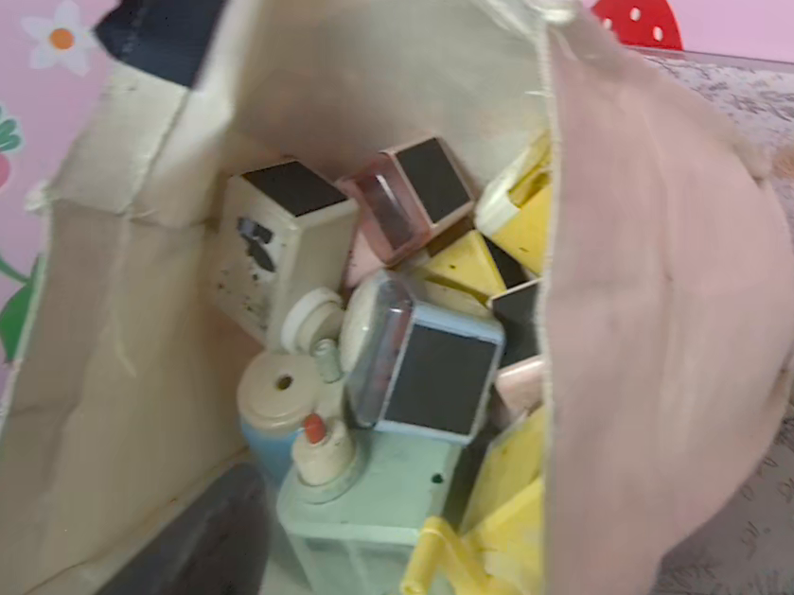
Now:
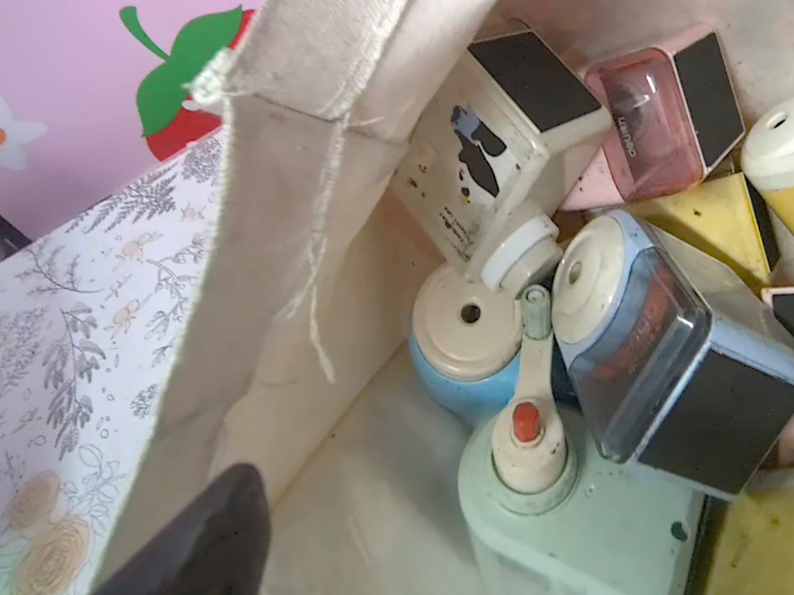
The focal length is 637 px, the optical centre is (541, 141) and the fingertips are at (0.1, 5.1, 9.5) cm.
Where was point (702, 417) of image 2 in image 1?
[422, 375]
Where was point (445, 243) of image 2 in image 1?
[251, 325]
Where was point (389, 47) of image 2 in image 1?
[153, 165]
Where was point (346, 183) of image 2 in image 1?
[137, 253]
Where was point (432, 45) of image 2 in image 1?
[185, 160]
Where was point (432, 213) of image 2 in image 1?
[237, 304]
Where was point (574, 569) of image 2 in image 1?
[360, 525]
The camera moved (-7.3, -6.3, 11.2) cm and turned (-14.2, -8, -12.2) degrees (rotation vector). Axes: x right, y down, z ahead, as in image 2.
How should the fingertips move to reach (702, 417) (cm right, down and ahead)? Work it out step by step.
In image 1: (422, 375)
Lens distortion: small
Without the rotation = (422, 375) rotated by (14.2, 8, 12.2) degrees = (489, 187)
Disparity in y = 187 − 417 = -230 px
Pixels from centre = 187 − 141 = 46 px
Depth = (focal length × move down − pixels from centre × move ahead) ÷ disparity = (637 × (-6.3) − 46 × 11.2) ÷ (-230) = (-4013.1 − 515.2) ÷ (-230) = -4528.3 ÷ (-230) = 19.7 cm
Right of the camera ≈ 5.0 cm
Down from the camera ≈ 8.0 cm
From the fingertips = (right, down, depth) − fingertips = (5.0, 8.0, 19.7) − (0.1, 5.1, 9.5) = (4.9, 2.9, 10.2) cm
If I closed now, would that point be between the fingertips? no
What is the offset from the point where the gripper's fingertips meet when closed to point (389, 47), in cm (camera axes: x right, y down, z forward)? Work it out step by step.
In image 1: (153, 165)
Lens distortion: small
Without the rotation = (153, 165) rotated by (14.2, 8, 12.2) degrees = (274, -62)
Disparity in x = 274 − 389 = -115 px
Pixels from centre = 274 − 541 = -267 px
Depth = (focal length × move right − pixels from centre × move ahead) ÷ disparity = (637 × (-7.3) − (-267) × 11.2) ÷ (-115) = (-4650.1 − (-2990.4)) ÷ (-115) = -1659.7 ÷ (-115) = 14.4 cm
Right of the camera = (x − centre x) × depth ÷ focal length = (389 − 541) × 14.4 ÷ 637 = -3.4 cm
Down from the camera = (y − centre y) × depth ÷ focal length = (47 − 141) × 14.4 ÷ 637 = -2.1 cm
From the fingertips = (right, down, depth) − fingertips = (-3.4, -2.1, 14.4) − (0.1, 5.1, 9.5) = (-3.5, -7.2, 4.9) cm
If I closed now, would that point be between the fingertips? no
